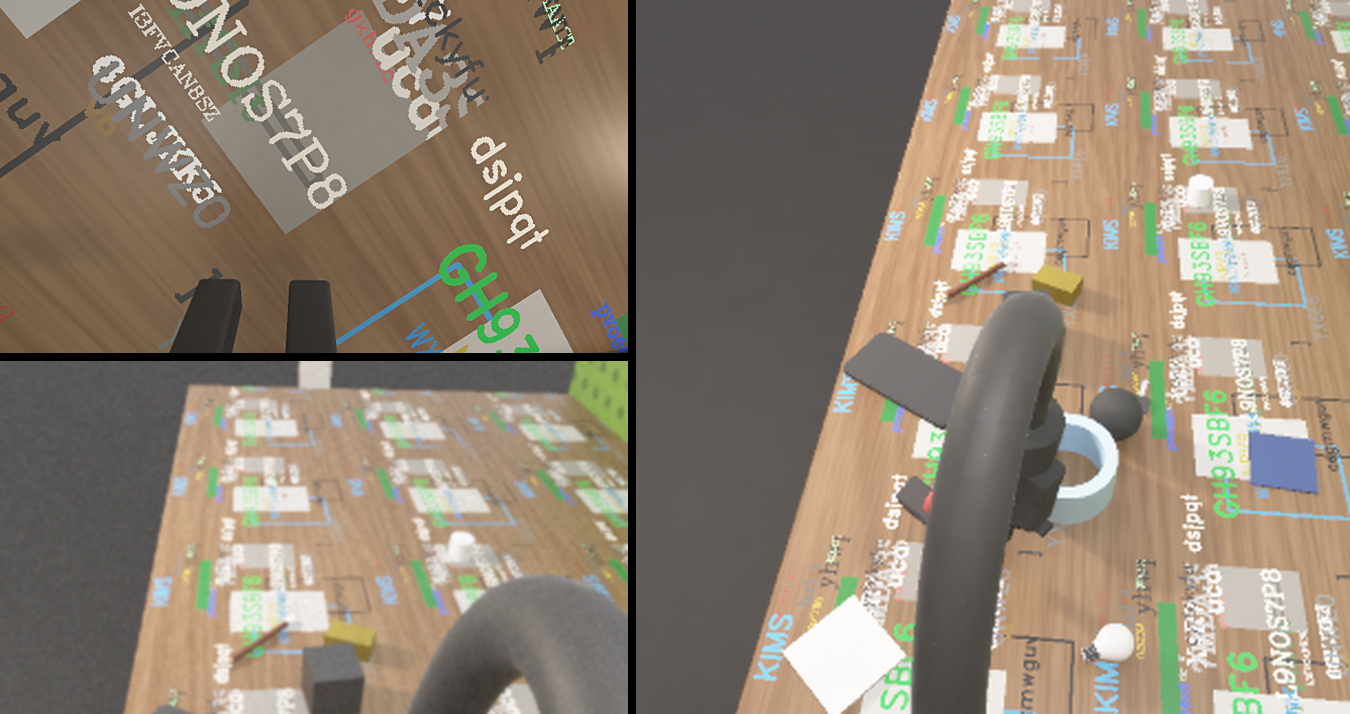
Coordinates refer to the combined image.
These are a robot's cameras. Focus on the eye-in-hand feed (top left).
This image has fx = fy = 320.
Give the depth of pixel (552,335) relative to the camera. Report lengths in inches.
7in, roughly.
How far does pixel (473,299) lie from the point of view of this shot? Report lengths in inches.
Roughly 6in.
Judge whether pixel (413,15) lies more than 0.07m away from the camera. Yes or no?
yes
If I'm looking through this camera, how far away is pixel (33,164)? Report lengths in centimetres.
The depth is 12cm.
